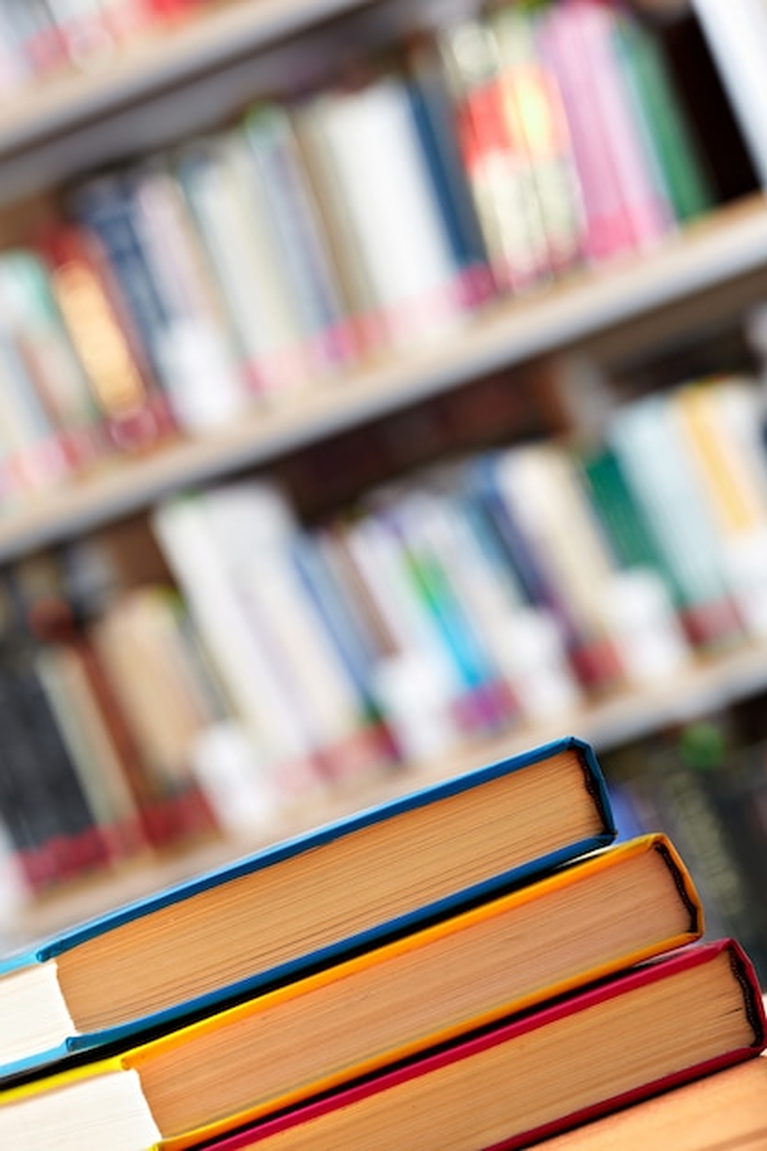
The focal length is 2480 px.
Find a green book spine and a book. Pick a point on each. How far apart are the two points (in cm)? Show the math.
Green book spine: at (663, 120), depth ≈ 218.7 cm
Book: at (493, 157), depth ≈ 216.2 cm
Offset across the image ≈ 15.5 cm
Depth offset = 218.7 − 216.2 = 2.5 cm
Distance = √(offset across the image² + depth offset²) = √(15.5² + 2.5²) = 15.7 cm
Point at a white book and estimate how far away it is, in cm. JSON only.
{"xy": [234, 640], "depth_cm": 222.0}
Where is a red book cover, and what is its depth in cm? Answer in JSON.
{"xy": [105, 339], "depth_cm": 223.1}
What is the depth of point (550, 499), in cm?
219.2
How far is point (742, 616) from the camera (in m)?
2.17
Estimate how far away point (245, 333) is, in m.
2.20
